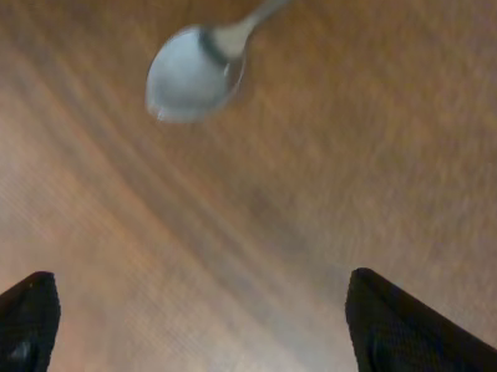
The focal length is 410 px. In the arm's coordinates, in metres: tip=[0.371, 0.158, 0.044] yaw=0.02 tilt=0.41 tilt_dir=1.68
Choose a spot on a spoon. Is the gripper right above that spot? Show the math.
Spoon: at (199, 60)
Going straight down, the gripper lands at: (208, 233)
Gap right in the picture ≈ -0.004 m
Gap up in the picture ≈ 0.063 m
Picture right, in the arm's axes = (cos(yaw), sin(yaw)) = (cos(0.02), sin(0.02)) = (1.000, 0.020)
Picture up, in the arm's axes = (-sin(yaw), cos(yaw)) = (-0.020, 1.000)
Move = gap right × picture right + gap up × picture up = -0.004 × (1.000, 0.020) + 0.063 × (-0.020, 1.000) = (-0.005, 0.063) m
Target = tip + move = (0.371, 0.158) + (-0.005, 0.063) = (0.366, 0.221) m
Length of the move = √((-0.005)² + 0.063²) = 0.063 m
Lined up (within 0.02 m)? 0.063 ≥ 0.02, so no
